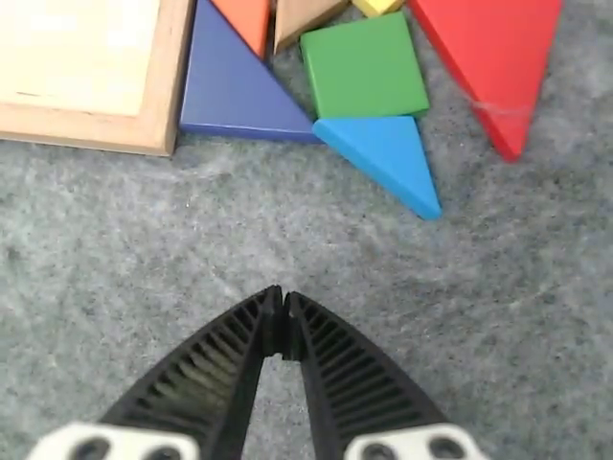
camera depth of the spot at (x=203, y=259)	0.140 metres
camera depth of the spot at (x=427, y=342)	0.133 metres
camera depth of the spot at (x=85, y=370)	0.137 metres
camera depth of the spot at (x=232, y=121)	0.136 metres
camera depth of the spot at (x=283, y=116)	0.136 metres
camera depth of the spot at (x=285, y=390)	0.134 metres
